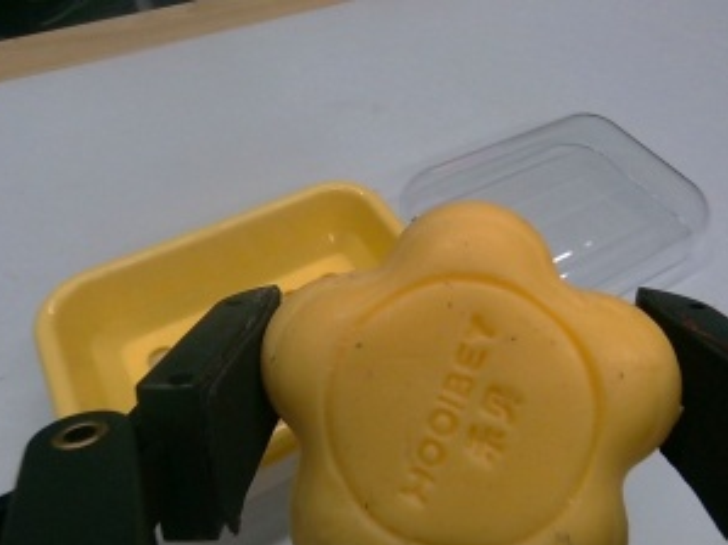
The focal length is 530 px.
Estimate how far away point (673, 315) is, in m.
0.084
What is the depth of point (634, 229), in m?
0.259
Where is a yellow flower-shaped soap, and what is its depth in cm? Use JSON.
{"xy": [471, 407], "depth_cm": 6.6}
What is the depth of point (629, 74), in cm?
34.3
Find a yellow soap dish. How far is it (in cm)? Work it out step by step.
Location: (191, 281)
Edges: (44, 375), (364, 189)
Apparent size = √((364 − 44)² + (375 − 189)²) = 370 px
Real size ≈ 12.6 cm
Distance from the camera = focal length × real size / apparent size = 530 × 12.6 / 370 = 18.0 cm
